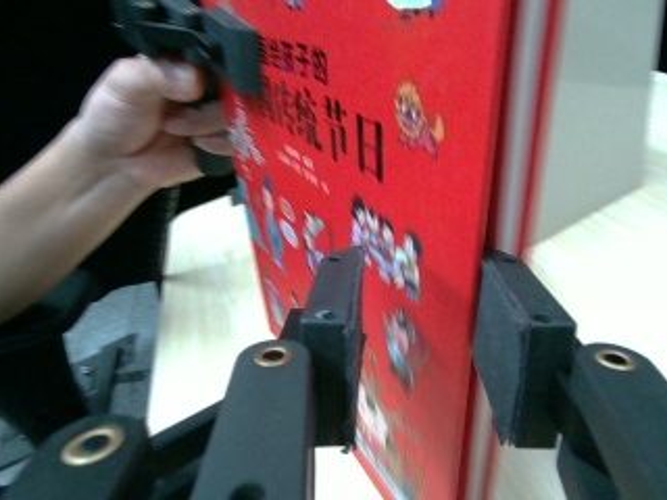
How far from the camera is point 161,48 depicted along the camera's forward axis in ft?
0.712

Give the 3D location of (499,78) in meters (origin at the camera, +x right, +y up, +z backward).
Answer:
(0.027, 0.028, -0.071)

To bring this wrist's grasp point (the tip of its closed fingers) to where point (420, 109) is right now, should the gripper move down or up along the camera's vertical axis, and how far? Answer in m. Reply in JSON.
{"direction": "up", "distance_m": 0.034}

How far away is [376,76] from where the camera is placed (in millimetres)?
98

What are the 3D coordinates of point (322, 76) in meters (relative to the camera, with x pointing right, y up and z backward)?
(-0.003, 0.051, -0.132)

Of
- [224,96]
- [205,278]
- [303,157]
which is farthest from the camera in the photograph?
[205,278]

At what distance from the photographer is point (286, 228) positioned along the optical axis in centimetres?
21.8

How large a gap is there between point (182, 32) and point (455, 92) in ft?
0.476

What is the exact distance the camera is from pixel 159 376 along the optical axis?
1.140ft

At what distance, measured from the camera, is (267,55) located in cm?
17.8

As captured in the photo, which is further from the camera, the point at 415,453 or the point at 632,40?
the point at 632,40

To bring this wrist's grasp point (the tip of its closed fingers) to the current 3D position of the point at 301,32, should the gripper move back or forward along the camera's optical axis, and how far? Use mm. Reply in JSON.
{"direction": "forward", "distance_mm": 30}

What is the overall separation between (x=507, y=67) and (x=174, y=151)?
0.883 feet

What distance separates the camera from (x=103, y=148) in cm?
29.1

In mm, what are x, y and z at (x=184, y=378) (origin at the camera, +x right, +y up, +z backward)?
(-107, -93, -338)

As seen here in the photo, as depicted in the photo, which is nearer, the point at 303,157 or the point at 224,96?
the point at 303,157

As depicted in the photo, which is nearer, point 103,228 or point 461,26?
point 461,26

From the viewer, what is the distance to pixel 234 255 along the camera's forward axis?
454 millimetres

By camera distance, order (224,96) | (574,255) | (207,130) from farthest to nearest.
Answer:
1. (574,255)
2. (207,130)
3. (224,96)

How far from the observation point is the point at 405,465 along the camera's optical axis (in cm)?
17.1

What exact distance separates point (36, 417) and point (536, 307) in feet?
1.863

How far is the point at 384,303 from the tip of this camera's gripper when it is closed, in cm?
3.3

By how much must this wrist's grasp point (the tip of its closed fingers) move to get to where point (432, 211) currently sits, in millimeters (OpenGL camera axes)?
(2, 15, 17)

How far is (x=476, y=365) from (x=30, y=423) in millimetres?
555

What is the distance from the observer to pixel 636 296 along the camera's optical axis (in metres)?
0.267

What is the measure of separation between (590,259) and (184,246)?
1.286ft

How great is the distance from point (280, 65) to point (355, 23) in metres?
0.076
